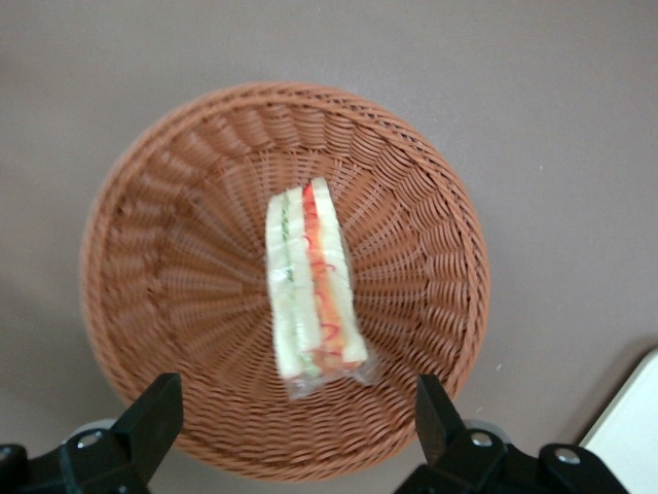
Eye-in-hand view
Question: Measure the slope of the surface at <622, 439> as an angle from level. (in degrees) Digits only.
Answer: 1

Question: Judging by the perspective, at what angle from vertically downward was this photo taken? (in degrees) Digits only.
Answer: 9

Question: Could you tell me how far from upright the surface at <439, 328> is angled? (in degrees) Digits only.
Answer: 26

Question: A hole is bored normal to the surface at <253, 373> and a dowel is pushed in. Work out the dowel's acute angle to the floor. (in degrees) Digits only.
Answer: 88

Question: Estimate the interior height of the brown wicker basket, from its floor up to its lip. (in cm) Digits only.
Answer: 4.6

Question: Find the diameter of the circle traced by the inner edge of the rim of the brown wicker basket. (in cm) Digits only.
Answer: 27.2

